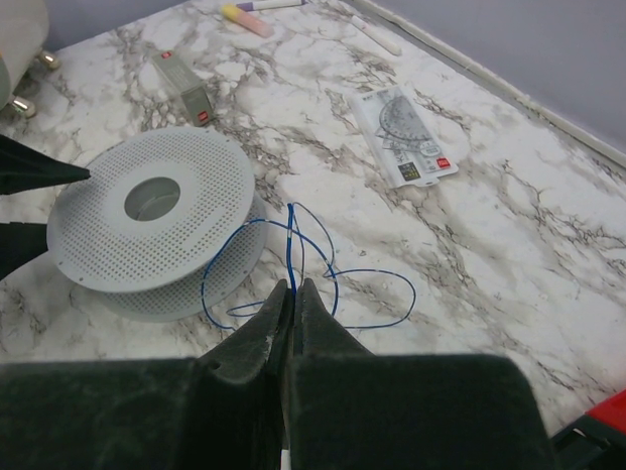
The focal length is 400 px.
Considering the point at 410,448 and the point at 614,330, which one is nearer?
the point at 410,448

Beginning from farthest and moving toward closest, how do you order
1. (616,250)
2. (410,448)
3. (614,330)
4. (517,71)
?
(517,71)
(616,250)
(614,330)
(410,448)

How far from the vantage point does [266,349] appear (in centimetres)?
8.1

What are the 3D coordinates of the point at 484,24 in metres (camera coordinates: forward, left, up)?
(0.527, -0.232, 0.284)

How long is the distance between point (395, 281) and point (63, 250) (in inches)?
11.99

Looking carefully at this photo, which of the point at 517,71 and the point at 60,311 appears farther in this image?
the point at 517,71

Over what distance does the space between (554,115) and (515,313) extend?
0.28 meters

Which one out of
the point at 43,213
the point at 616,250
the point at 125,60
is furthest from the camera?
the point at 125,60

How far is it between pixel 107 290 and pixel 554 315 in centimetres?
38.4

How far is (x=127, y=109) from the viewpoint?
572 mm

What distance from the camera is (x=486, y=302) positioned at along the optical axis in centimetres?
35.6

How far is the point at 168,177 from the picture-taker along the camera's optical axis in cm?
39.1

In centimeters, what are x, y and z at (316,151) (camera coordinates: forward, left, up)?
(48.6, -0.4, 10.2)

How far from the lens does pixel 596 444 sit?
249 mm

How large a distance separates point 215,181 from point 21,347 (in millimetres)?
244

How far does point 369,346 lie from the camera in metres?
0.34

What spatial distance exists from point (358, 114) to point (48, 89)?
49.4 centimetres

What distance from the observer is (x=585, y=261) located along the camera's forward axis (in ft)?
1.21

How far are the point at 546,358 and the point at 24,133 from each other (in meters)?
0.70

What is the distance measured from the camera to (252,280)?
1.285 ft

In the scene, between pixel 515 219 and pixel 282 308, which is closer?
pixel 282 308

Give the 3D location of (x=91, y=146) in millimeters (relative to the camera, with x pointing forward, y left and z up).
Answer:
(532, 300, 119)

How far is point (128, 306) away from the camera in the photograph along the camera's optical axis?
387 mm
